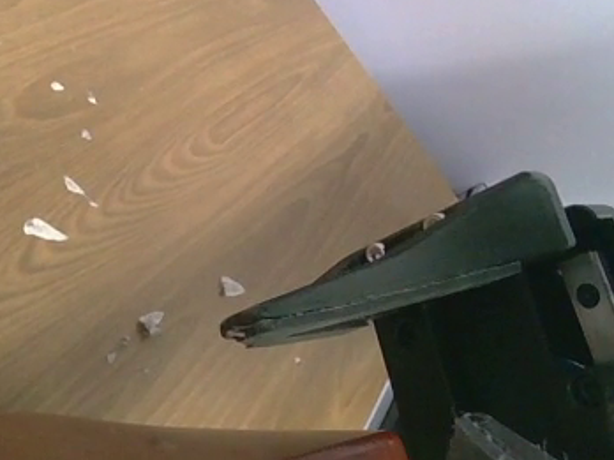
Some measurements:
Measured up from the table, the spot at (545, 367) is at 19.8 centimeters.
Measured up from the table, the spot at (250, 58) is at 0.0 centimeters.
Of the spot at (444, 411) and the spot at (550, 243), the spot at (550, 243) is higher.
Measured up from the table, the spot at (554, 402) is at 19.7 centimeters.
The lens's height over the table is 26.7 centimeters.
